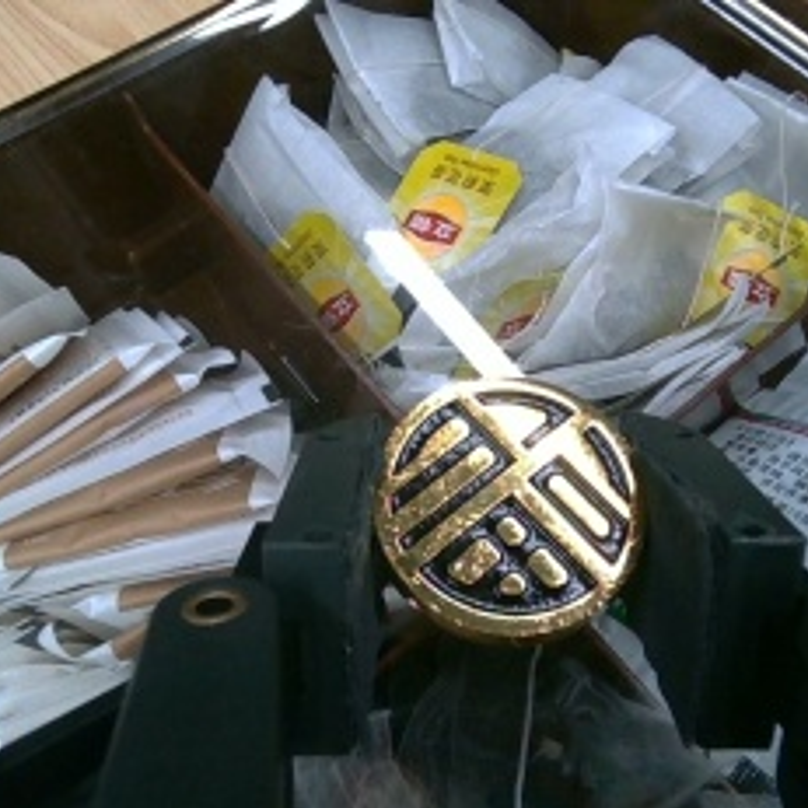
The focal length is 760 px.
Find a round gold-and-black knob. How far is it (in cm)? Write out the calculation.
Location: (508, 491)
Endpoints: (508, 379), (508, 638)
Apparent size = 638 - 379 = 259 px
True size ≈ 3.1 cm
Depth = focal length * true size / apparent size = 760 * 3.1 / 259 = 9.1 cm
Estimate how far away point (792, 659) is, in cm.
7.2
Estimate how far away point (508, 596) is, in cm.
8.4
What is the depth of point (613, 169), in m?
0.153
